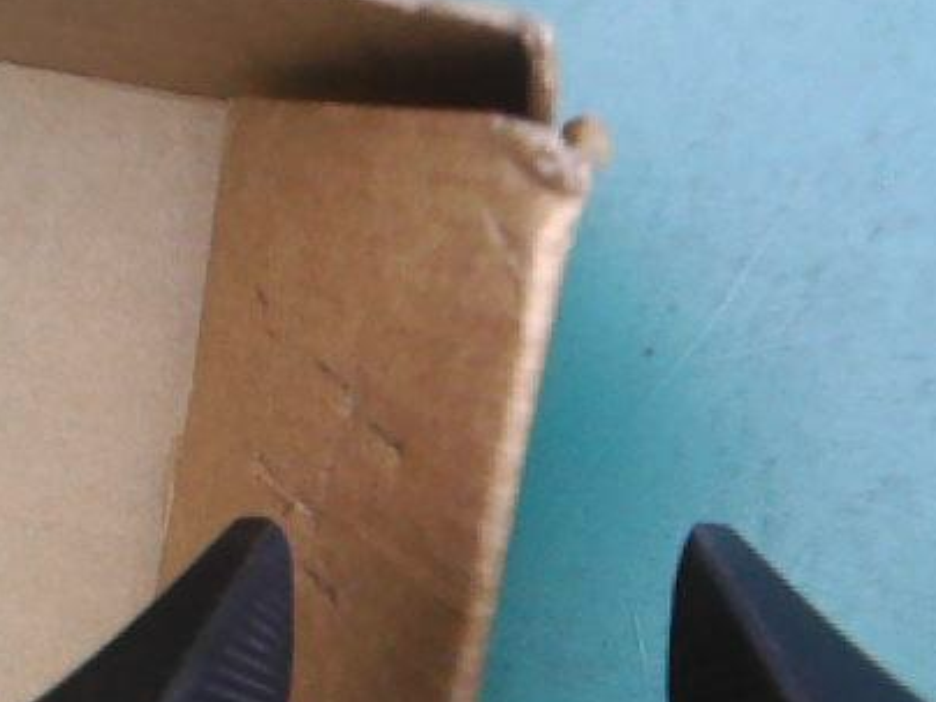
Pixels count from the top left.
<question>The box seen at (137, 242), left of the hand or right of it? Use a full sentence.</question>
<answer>To reach the box, the hand has to go left.</answer>
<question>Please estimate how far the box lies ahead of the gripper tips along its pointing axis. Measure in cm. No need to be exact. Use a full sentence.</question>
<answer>The approach-axis offset between the TCP and the box is 11 cm.</answer>
